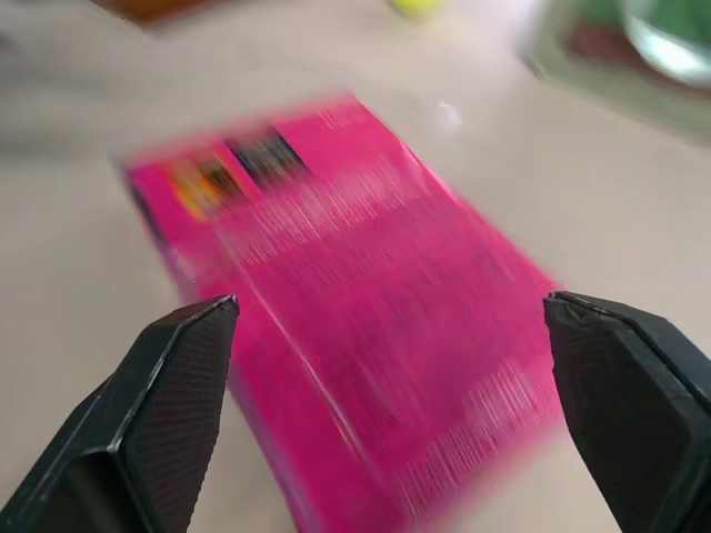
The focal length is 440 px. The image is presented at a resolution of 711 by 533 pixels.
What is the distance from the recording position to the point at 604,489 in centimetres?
7.5

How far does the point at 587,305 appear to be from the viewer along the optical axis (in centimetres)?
8.7

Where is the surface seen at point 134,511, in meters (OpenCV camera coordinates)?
(-0.030, 0.034, 0.060)

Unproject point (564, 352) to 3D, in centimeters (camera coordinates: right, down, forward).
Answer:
(4.5, 1.8, 9.0)

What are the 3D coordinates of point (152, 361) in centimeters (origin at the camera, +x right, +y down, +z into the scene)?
(-3.1, 1.5, 6.8)

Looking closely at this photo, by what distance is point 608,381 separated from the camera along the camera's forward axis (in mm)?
75

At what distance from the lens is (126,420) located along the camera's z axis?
0.06 meters

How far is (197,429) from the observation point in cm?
7.6

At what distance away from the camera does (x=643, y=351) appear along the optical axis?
0.07m

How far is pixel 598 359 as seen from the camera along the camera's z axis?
0.08m

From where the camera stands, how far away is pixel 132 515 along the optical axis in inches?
2.38

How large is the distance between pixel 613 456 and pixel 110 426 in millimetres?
80

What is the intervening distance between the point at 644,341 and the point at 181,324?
7.8 centimetres

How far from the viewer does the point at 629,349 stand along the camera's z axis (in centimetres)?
6.9
